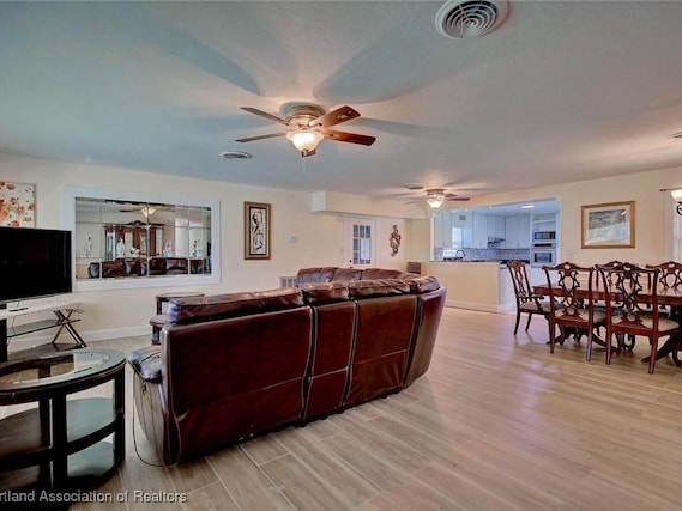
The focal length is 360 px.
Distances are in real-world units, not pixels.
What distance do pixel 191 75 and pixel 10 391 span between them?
6.54ft

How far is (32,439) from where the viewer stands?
5.73ft

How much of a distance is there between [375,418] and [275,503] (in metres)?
1.00

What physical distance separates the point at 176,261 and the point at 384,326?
165 inches

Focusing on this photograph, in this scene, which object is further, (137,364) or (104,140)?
(104,140)

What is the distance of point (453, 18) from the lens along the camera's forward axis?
174 cm

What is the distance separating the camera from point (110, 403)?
7.01 ft

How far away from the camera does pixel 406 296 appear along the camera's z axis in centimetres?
277

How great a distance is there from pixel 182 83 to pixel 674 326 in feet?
15.7

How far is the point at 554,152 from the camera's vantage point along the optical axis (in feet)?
13.2

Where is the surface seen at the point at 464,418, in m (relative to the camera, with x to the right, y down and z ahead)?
(0.87, 1.15, 2.47)

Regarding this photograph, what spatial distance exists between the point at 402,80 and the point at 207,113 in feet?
5.37

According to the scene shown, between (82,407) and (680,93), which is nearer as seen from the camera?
(82,407)

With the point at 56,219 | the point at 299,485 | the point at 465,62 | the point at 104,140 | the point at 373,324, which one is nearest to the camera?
the point at 299,485

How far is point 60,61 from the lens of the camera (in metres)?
2.24

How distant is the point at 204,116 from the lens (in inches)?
121

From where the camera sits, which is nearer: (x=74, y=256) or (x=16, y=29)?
(x=16, y=29)

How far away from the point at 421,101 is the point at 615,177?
4.36 m

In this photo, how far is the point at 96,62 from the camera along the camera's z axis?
2.24m

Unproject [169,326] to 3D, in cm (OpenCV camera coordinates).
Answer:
(-86, 36, 183)

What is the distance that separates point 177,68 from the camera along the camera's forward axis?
7.51 ft

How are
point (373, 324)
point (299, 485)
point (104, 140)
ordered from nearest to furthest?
1. point (299, 485)
2. point (373, 324)
3. point (104, 140)

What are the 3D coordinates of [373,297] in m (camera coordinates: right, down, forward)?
(0.24, 0.31, 2.59)
